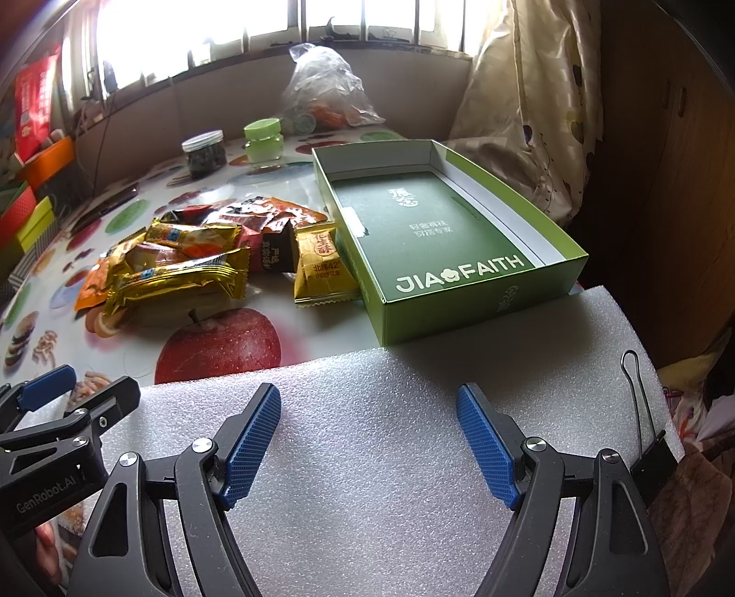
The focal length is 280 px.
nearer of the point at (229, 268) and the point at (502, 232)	the point at (229, 268)
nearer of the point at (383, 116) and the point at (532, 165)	the point at (532, 165)
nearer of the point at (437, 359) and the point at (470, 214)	the point at (437, 359)
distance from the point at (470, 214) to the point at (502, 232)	3.5 cm
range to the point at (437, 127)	62.5 cm
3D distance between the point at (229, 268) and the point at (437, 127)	71.4 cm
